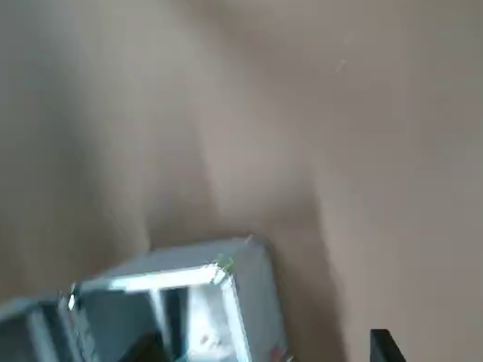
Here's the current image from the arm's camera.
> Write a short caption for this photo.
A blurry close-up of a shiny, silvery open container on a plain brownish surface.
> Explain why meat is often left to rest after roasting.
Resting lets the juices settle back through the meat, so less runs out when it's carved.
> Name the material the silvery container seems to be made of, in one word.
Metal
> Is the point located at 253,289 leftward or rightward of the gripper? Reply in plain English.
From what I can see, left.
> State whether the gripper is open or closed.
The gripper looks open, with its dark fingertips spread well apart at the bottom edge.
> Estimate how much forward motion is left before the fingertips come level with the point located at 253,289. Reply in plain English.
About 17.4 cm, forward only.
